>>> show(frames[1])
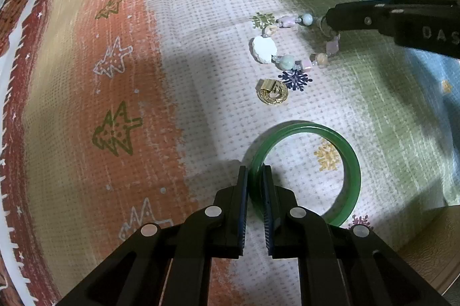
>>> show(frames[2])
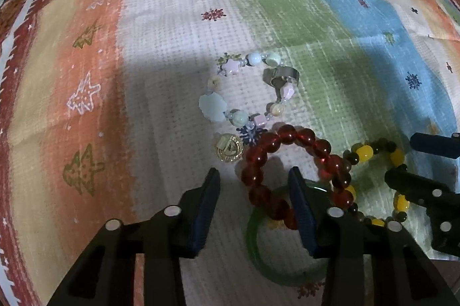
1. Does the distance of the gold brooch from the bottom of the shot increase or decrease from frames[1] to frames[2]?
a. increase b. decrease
b
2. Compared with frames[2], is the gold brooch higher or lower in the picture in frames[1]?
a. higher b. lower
a
